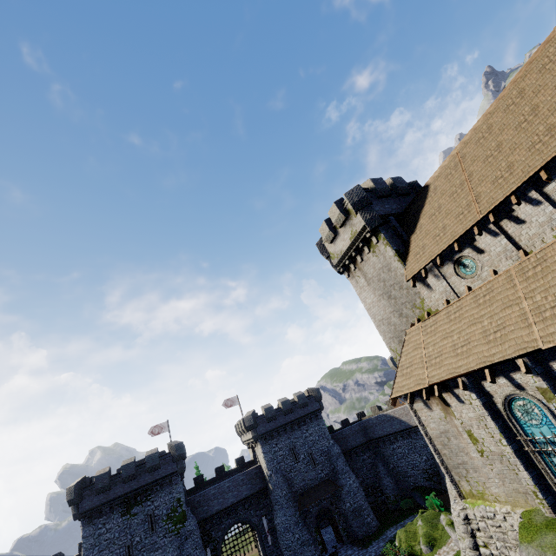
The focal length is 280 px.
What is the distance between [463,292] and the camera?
1578cm

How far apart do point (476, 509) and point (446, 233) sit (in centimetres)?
1419

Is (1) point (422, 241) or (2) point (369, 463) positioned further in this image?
(2) point (369, 463)

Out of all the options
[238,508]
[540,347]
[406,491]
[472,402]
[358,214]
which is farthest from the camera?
[406,491]

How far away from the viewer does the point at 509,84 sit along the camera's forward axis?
14500 millimetres

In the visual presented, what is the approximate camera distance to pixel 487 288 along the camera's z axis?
13031 mm

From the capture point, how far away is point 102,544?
28281mm

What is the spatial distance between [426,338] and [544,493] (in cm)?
739

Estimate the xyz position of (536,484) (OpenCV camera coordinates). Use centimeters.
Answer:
(1034, 826, 1112)

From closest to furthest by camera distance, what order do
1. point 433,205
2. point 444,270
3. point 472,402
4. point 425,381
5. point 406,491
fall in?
point 472,402, point 425,381, point 444,270, point 433,205, point 406,491

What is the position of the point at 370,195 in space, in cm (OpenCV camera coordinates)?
(727, -645, 2184)

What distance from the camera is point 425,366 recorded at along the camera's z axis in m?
15.5

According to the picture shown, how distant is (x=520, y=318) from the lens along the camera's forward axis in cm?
1106

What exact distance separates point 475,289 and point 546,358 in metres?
4.11

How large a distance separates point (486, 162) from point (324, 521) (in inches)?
1919

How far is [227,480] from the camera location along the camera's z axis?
117ft

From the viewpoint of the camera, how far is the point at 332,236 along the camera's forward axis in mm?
24562

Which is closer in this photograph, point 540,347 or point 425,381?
point 540,347

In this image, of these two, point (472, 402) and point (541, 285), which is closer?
point (541, 285)

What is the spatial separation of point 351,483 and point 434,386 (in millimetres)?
29794

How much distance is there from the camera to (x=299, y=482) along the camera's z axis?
3525 centimetres

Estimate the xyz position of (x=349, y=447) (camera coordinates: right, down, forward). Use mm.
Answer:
(10369, 24571, 40219)

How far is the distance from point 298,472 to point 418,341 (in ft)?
95.6
